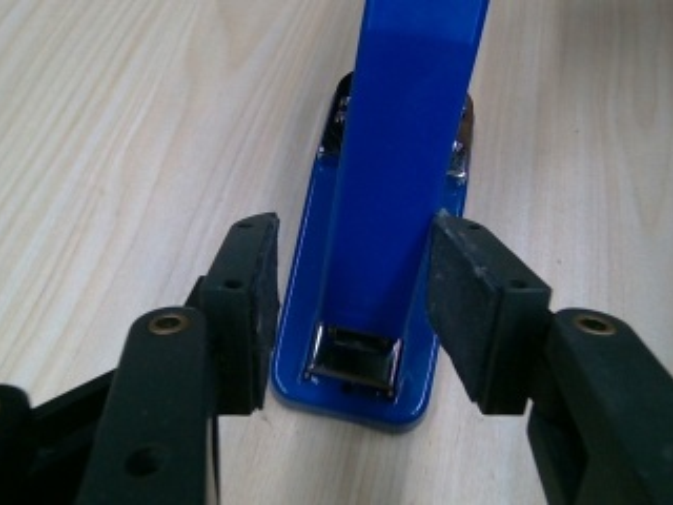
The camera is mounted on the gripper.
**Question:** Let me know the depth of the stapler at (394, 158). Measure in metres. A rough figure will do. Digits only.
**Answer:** 0.10

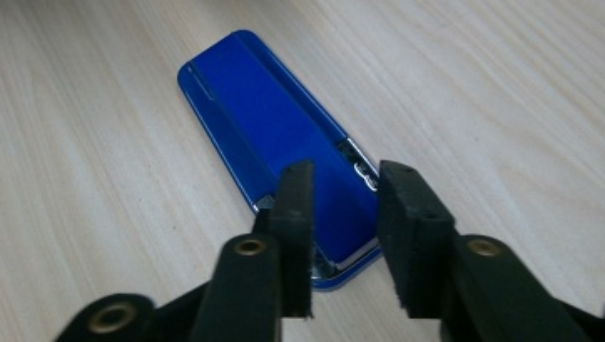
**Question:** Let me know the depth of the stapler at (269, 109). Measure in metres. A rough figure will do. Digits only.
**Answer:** 0.17

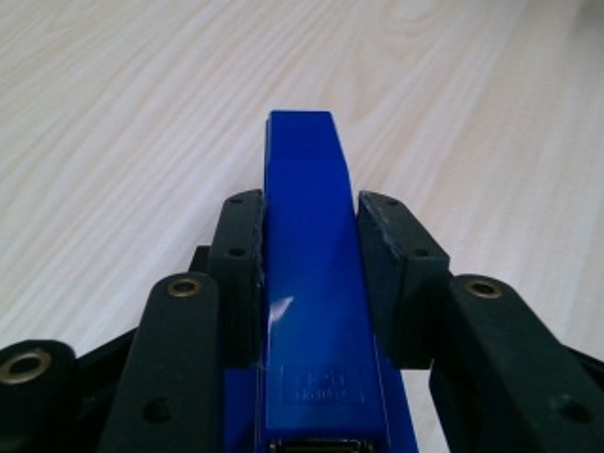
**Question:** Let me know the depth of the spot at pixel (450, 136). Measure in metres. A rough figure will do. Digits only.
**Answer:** 0.23

